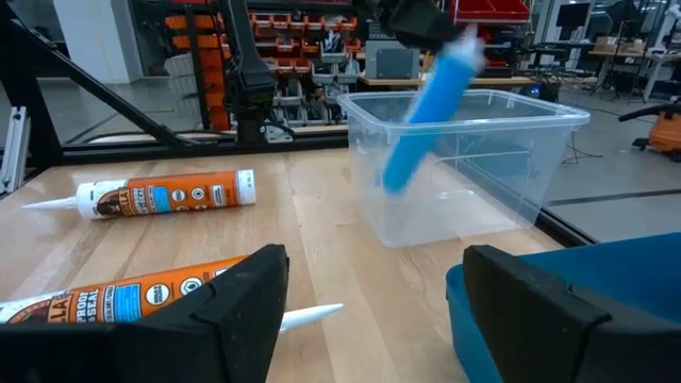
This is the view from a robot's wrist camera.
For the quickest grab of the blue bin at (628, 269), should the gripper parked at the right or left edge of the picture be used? right
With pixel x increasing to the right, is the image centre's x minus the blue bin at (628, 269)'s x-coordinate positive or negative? negative
